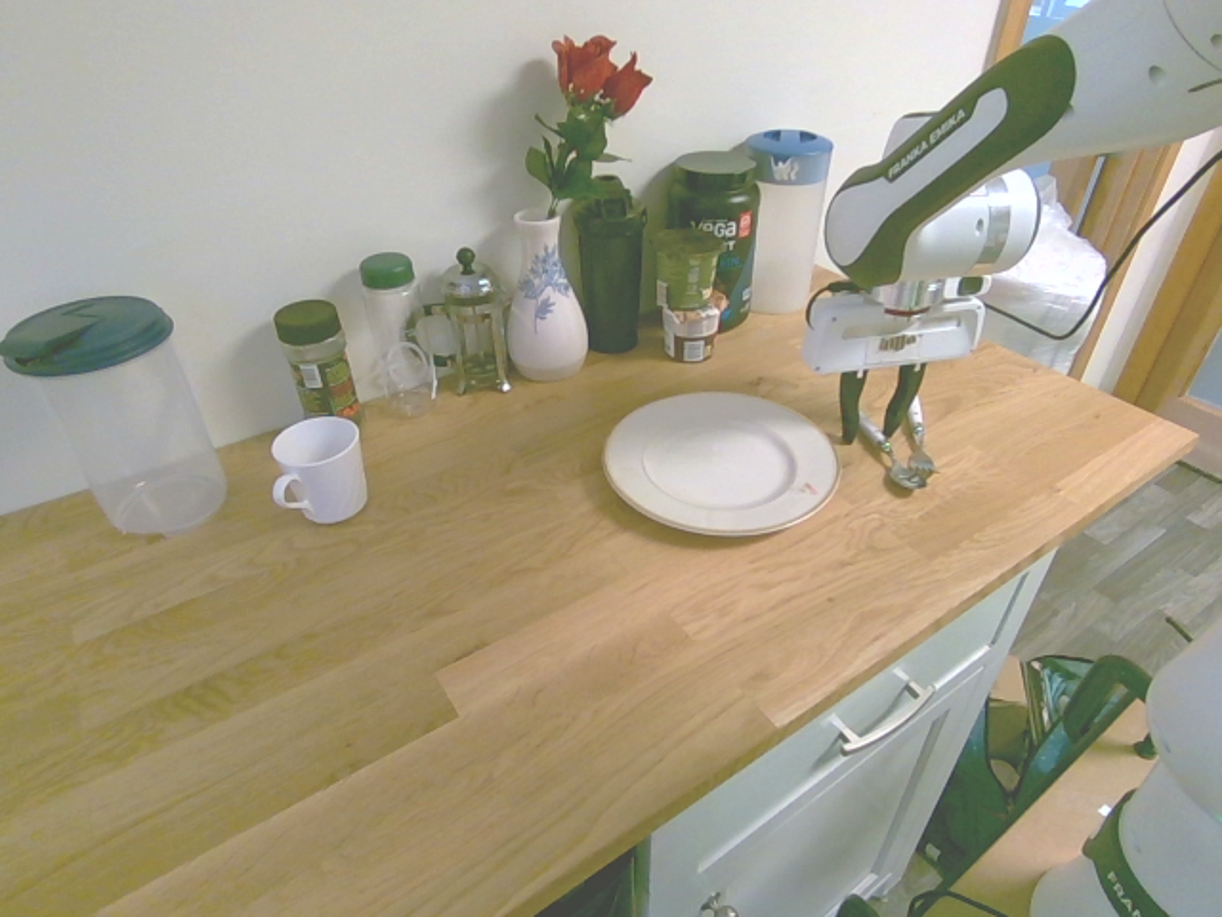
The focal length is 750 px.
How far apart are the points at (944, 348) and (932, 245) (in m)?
0.23
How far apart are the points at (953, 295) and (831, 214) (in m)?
0.20
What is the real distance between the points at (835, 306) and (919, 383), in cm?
15.8
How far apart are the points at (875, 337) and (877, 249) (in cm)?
19.7
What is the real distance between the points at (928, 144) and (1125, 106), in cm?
12.5
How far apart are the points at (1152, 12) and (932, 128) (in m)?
0.14
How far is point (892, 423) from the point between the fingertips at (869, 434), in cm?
2.9
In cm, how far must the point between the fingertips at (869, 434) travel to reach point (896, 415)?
3.7
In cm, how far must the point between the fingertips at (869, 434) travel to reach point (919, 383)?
8.1
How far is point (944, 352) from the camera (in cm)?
82.1
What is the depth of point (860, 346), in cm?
79.4
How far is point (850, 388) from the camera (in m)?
0.83
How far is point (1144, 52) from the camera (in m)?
0.42
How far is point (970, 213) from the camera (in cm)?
61.5
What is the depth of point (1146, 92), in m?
0.43
